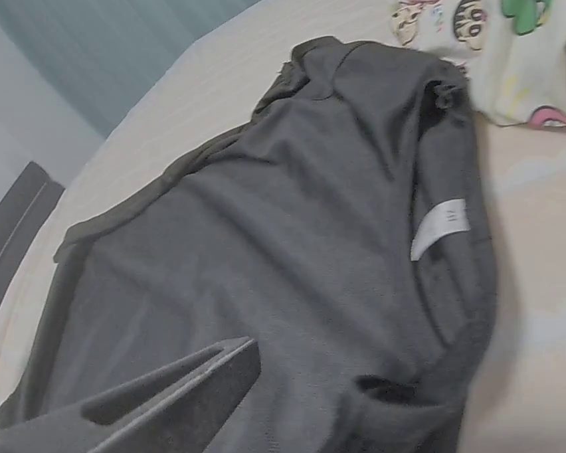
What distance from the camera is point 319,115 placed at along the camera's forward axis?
28.6 centimetres

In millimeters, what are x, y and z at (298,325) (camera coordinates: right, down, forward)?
(7, 52, 184)

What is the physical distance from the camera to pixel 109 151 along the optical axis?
883 mm

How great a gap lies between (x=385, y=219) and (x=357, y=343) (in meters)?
0.068

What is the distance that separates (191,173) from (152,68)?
1854mm

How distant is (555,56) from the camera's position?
0.343 ft

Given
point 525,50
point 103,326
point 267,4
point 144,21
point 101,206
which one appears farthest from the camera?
point 144,21

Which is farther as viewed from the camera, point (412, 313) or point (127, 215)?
point (127, 215)

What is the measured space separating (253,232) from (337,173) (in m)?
0.074

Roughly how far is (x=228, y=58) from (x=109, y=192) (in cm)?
36.2

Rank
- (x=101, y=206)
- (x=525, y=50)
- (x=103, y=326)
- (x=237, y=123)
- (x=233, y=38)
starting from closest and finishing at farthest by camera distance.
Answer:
(x=525, y=50) → (x=103, y=326) → (x=237, y=123) → (x=101, y=206) → (x=233, y=38)

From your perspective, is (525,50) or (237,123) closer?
(525,50)

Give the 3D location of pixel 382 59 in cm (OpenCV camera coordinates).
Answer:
(7.5, -13.6, 25.2)

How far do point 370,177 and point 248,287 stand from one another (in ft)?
0.339

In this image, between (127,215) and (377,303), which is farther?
(127,215)

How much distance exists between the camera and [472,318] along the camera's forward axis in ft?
0.401

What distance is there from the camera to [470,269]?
13.4 cm

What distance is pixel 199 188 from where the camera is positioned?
35.3 cm

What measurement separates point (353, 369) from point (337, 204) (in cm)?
10.2

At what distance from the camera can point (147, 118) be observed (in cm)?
82.9

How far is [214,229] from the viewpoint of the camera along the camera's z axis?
0.961 ft

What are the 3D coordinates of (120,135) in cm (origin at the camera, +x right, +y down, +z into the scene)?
(-44.8, -22.6, 92.2)

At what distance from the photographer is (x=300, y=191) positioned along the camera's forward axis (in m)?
0.247
